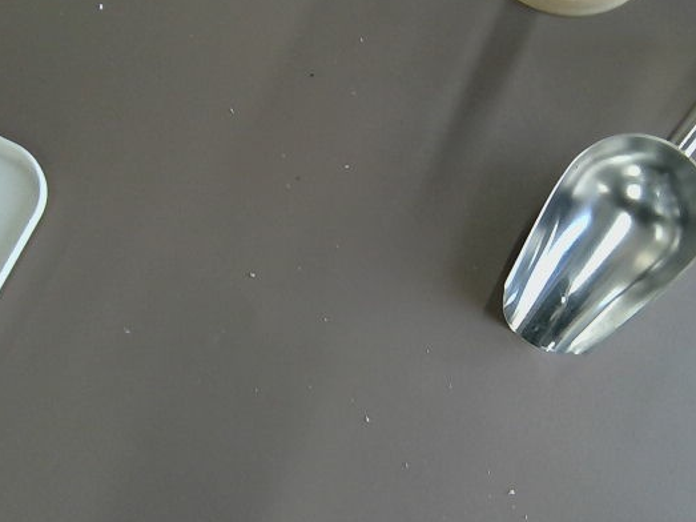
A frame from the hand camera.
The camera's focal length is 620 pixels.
<question>how about the point at (618, 219), is it farther than 220 mm from the camera</question>
<answer>Yes</answer>
<question>how about the point at (487, 184), is it farther than 760 mm from the camera</question>
<answer>No</answer>
<question>how about the point at (644, 40), is it farther than 700 mm from the camera</question>
<answer>No</answer>
<question>how about the point at (646, 398), is it farther than 500 mm from the camera</question>
<answer>No</answer>
<question>how about the point at (109, 457), is it farther than 830 mm from the camera</question>
<answer>No</answer>
